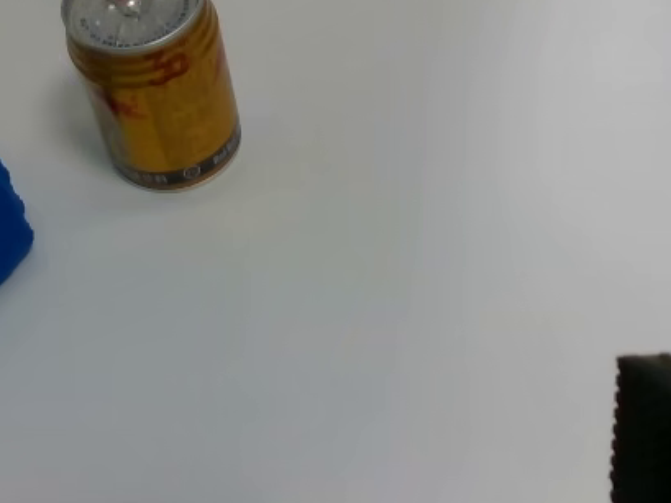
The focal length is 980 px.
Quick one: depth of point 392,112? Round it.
50 cm.

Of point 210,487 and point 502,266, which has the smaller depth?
Point 210,487.

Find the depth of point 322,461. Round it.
39 cm.

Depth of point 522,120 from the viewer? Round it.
49 cm.

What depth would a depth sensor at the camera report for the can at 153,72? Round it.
40 cm.

